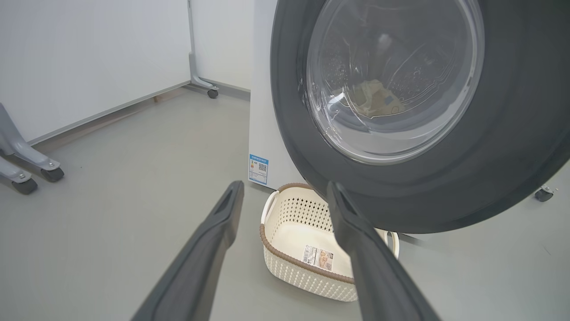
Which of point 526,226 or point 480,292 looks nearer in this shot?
point 480,292

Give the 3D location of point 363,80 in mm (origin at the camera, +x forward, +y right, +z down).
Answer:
(499, 182, -173)

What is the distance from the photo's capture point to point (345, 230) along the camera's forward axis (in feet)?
0.268

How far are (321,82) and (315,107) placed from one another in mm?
57

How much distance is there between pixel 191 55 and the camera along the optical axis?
131.0 centimetres

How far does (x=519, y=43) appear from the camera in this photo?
1.034 ft

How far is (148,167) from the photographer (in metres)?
0.799

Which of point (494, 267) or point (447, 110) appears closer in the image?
point (447, 110)

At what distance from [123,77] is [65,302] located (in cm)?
90.8

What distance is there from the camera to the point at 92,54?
83.1 cm

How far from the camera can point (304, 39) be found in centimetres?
44.6

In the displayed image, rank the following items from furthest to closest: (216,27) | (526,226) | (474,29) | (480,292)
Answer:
(216,27), (526,226), (480,292), (474,29)

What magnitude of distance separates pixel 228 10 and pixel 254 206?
103.0cm

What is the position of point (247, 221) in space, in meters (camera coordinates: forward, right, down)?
(0.654, -0.108, 0.197)

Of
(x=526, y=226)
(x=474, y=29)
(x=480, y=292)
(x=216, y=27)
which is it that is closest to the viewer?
(x=474, y=29)

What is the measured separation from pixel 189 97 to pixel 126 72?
1.284 feet

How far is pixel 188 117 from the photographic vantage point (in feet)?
3.741

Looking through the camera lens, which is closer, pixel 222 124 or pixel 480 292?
pixel 480 292

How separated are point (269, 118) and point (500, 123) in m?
0.473

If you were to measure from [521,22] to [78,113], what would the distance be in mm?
1317

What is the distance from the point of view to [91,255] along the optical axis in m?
0.521

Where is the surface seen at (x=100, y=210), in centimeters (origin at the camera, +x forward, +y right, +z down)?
(62.8, -54.1, 16.2)

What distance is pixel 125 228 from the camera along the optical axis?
59.0 cm
